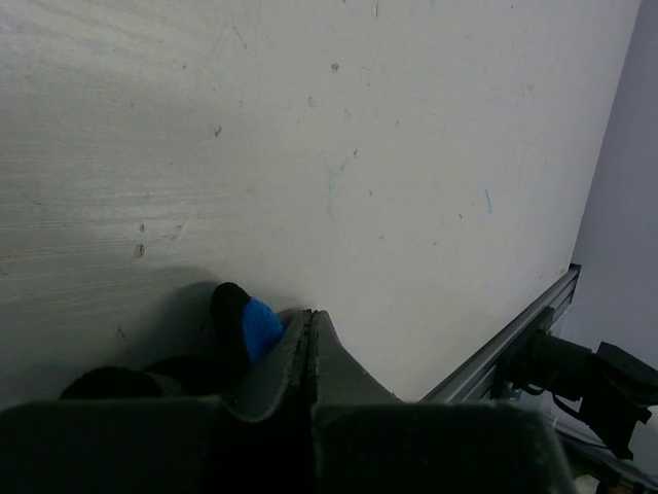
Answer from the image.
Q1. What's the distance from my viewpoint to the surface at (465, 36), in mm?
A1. The depth is 192 mm.

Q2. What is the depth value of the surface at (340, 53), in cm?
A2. Approximately 13.2 cm.

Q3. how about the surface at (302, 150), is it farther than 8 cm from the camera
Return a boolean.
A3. True

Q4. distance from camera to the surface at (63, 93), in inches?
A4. Roughly 3.0 in.

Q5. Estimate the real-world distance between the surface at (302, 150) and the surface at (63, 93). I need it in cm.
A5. It comes to 6.8 cm.

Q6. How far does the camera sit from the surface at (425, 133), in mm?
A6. I'd say 186 mm.

